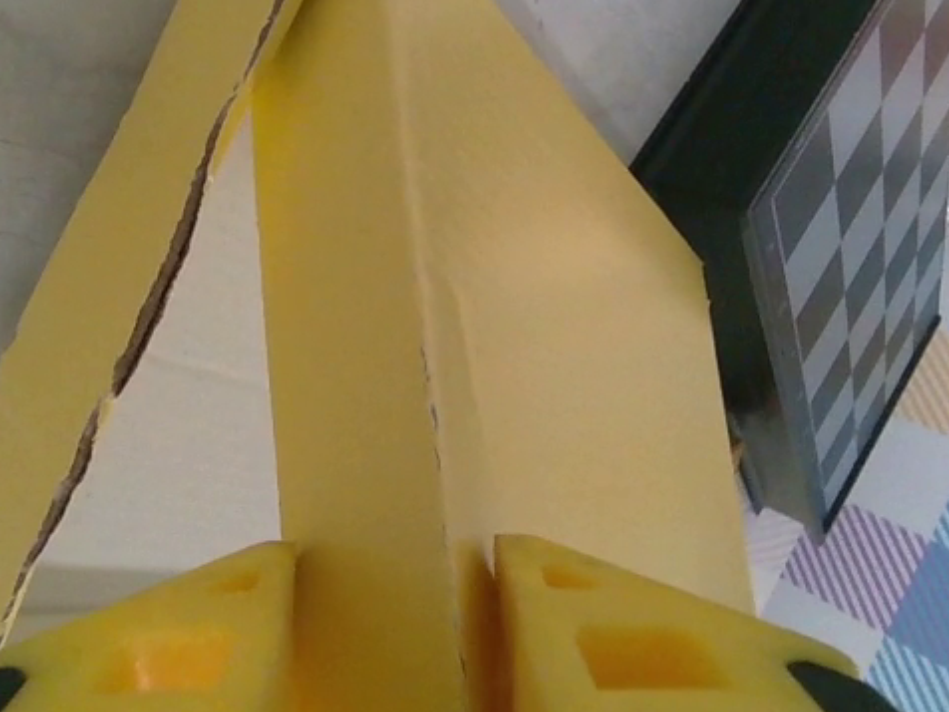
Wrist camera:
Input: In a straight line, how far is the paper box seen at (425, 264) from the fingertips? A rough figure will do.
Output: 4cm in a straight line.
